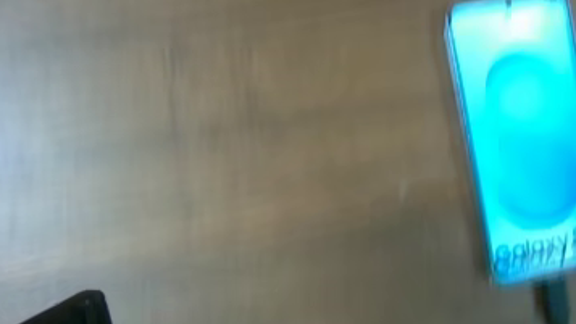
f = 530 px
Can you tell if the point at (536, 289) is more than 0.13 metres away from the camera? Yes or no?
yes
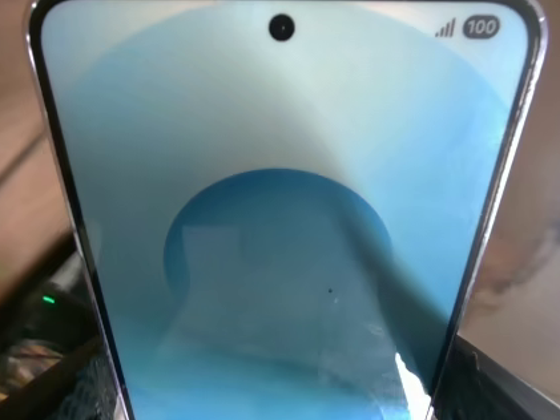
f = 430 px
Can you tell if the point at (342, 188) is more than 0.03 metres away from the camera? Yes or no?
yes
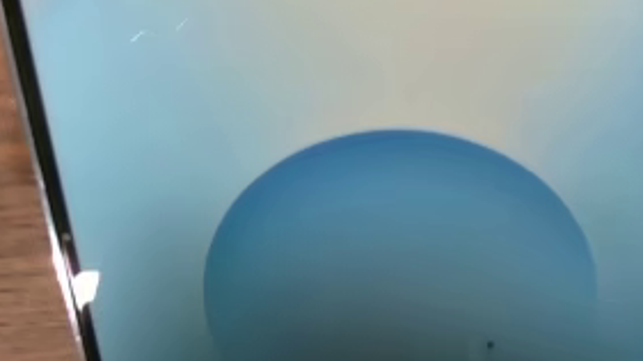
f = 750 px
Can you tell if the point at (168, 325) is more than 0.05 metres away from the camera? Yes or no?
yes
